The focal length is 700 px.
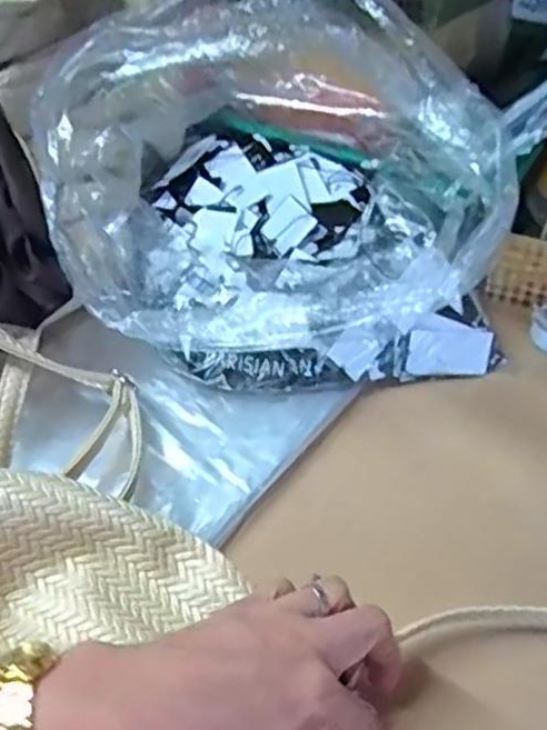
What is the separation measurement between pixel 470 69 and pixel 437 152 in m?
0.308

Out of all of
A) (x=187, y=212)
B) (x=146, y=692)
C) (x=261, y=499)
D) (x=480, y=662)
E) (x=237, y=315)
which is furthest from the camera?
(x=187, y=212)

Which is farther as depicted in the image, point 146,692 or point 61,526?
point 61,526

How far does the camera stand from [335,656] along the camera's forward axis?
0.990 feet

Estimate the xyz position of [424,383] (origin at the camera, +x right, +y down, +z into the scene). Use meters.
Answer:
(0.110, 0.014, 0.512)

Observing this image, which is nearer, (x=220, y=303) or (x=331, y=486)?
(x=331, y=486)

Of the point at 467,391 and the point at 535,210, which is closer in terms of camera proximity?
the point at 467,391

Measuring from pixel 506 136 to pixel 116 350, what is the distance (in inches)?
12.34

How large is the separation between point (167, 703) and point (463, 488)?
0.899 ft

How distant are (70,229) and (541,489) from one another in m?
0.354

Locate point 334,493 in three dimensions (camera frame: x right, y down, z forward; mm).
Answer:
(40, 85, 456)

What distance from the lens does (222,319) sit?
50.1 cm

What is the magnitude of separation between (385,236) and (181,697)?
1.184 feet

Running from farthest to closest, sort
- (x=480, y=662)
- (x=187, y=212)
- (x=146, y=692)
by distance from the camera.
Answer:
(x=187, y=212) → (x=480, y=662) → (x=146, y=692)

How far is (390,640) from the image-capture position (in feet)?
1.060

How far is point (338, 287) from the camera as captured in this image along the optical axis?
19.63 inches

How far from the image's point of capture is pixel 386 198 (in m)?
0.521

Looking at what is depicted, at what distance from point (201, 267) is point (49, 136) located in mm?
139

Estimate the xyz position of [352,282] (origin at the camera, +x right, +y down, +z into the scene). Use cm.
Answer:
(5.6, -5.7, 49.7)

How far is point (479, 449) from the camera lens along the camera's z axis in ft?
1.580

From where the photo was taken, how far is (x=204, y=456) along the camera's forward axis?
470 mm

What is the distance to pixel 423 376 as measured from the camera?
0.510 m

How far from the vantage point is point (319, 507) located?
0.452m
